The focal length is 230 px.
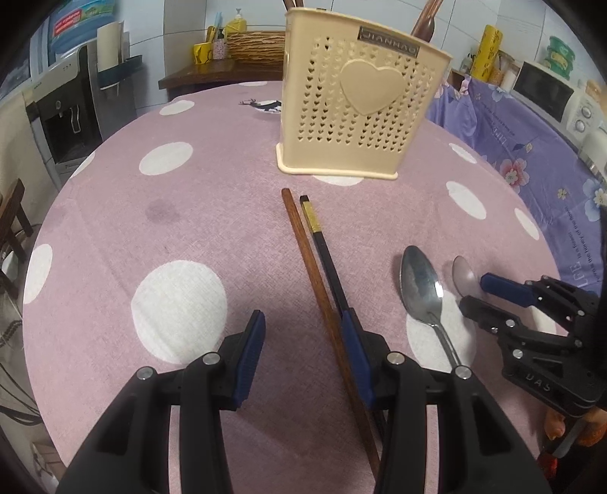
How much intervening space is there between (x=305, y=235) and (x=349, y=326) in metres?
0.084

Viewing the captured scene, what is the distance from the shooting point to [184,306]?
129 millimetres

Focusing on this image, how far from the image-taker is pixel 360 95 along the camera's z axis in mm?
152

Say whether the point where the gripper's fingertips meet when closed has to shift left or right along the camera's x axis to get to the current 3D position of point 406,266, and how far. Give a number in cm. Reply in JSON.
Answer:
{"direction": "right", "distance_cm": 7.0}

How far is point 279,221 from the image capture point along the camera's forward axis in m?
0.178

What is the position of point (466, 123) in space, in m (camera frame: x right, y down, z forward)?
(0.641, -0.521, 0.640)

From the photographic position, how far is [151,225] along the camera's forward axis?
16.0 cm

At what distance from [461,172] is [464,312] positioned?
26.7 cm

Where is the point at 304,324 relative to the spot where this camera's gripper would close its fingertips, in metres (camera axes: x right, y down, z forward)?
(0.000, 0.006, 0.004)

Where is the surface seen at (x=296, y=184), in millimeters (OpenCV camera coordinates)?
(-7, -64, 207)

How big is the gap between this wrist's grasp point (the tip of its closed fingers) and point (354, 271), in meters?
0.052

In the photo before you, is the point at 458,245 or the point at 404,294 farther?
the point at 458,245

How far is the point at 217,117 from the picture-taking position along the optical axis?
0.943 ft

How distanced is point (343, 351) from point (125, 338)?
0.450ft

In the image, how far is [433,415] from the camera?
104 mm

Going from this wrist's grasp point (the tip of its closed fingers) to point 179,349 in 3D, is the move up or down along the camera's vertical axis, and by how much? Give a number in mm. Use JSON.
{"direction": "down", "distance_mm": 20}

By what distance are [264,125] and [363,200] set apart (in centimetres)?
17.9

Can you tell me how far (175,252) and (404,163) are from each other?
0.277 m

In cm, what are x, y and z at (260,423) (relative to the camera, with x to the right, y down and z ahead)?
(-2.3, 8.8, 9.7)

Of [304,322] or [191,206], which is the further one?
[191,206]

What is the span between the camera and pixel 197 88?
59.5cm

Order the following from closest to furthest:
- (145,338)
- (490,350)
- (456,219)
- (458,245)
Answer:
(145,338) → (490,350) → (458,245) → (456,219)

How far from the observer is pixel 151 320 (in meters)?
0.119

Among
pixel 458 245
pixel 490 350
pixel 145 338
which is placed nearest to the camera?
pixel 145 338

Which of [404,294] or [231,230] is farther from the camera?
[231,230]

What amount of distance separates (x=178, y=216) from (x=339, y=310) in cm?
14.4

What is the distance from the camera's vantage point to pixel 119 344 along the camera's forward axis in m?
0.105
